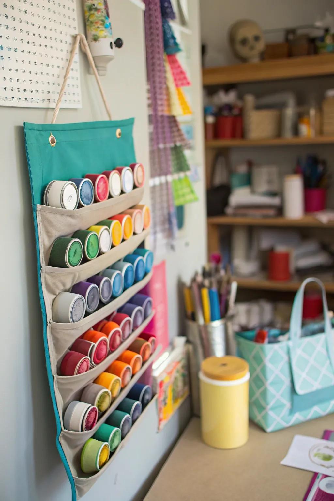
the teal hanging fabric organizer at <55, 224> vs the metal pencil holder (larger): The teal hanging fabric organizer
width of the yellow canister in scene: 9 centimeters
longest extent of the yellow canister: 18 centimeters
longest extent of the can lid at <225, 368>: 9 centimeters
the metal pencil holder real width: 8 centimeters
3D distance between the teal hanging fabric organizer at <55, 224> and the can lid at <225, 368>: 54 centimeters
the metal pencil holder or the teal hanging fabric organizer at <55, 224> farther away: The metal pencil holder
